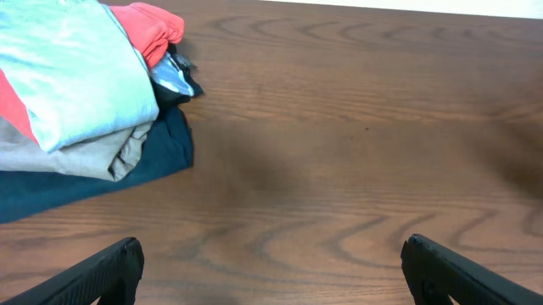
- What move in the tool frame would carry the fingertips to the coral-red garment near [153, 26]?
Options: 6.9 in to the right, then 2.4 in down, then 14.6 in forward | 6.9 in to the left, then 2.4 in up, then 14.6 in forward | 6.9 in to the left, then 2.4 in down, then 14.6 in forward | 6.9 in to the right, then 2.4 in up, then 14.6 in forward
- 6.9 in to the left, then 2.4 in up, then 14.6 in forward
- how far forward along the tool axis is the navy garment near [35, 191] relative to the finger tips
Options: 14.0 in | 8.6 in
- 8.6 in
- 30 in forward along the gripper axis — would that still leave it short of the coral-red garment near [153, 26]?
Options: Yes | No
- No
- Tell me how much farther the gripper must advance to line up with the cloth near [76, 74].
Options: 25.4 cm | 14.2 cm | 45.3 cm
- 25.4 cm
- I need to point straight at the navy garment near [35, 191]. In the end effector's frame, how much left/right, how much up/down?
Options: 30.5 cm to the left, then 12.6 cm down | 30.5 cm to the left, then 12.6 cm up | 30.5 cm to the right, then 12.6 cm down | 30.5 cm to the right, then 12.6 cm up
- 30.5 cm to the left, then 12.6 cm down
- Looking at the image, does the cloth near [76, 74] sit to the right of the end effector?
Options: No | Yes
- No
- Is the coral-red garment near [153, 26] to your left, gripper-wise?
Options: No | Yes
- Yes
